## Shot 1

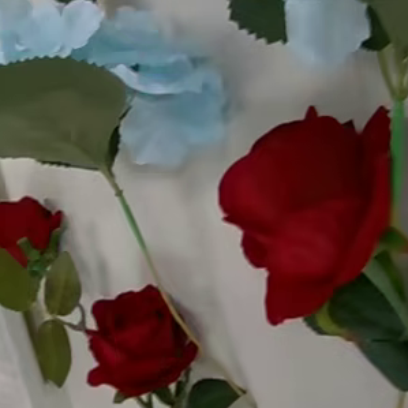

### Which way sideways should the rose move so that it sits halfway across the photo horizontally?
left

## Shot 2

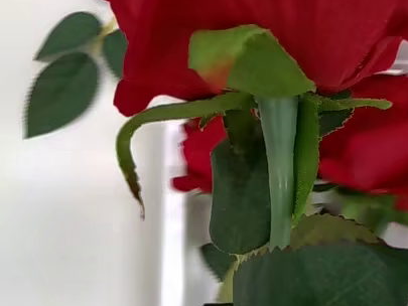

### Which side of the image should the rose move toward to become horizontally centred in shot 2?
left

